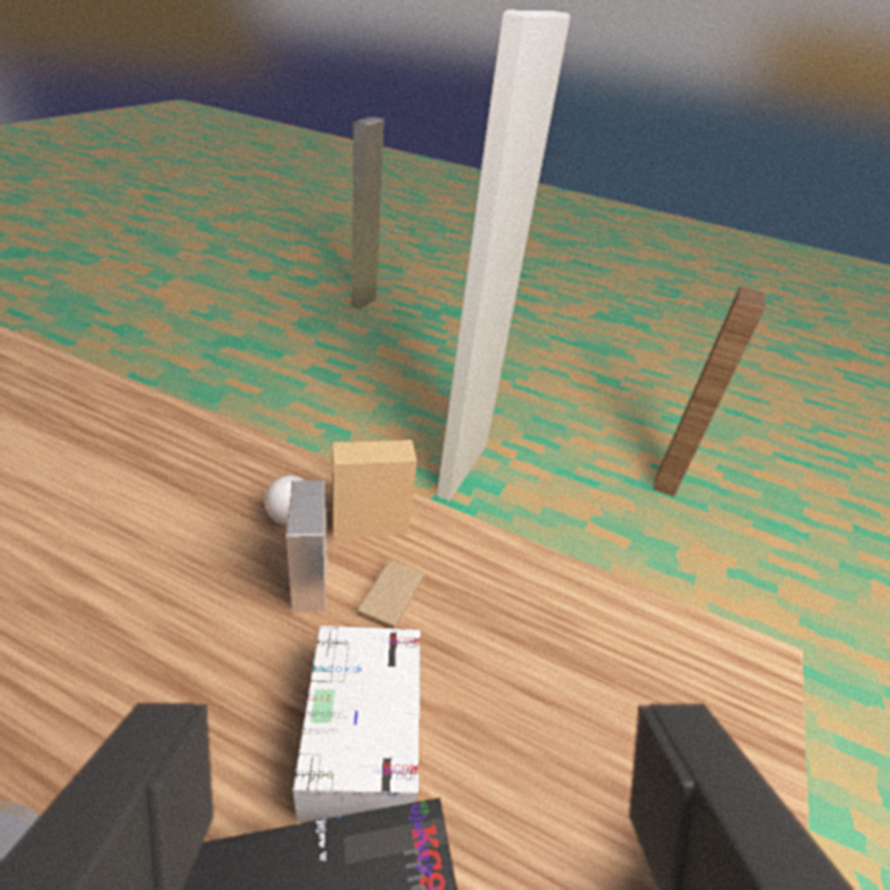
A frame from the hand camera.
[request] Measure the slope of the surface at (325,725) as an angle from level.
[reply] 0 degrees
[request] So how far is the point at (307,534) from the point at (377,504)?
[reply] 10 centimeters
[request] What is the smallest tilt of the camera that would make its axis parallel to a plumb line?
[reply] 52 degrees
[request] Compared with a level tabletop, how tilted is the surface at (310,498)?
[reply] 0 degrees
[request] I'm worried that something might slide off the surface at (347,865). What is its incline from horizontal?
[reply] 0 degrees
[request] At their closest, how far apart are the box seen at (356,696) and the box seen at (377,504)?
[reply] 11 centimeters
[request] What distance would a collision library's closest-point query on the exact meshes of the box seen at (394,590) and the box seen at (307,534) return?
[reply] 2 centimeters
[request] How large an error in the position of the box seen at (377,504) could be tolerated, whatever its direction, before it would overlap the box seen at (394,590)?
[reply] 3 centimeters
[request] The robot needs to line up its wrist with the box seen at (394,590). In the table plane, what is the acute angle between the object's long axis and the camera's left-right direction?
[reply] 68 degrees
